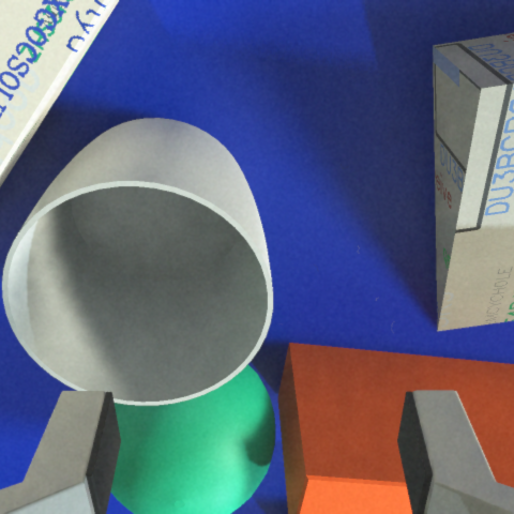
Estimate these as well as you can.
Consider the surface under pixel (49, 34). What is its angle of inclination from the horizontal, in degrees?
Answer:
approximately 0°
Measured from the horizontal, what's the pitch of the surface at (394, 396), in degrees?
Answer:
approximately 90°
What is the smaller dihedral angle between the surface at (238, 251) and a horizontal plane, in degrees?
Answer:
approximately 81°
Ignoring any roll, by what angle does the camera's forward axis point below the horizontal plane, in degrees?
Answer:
approximately 60°
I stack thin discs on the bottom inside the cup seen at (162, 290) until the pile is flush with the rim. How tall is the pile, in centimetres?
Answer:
approximately 5.4 centimeters
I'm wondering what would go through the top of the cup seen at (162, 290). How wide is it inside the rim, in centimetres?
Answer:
approximately 6.2 centimeters
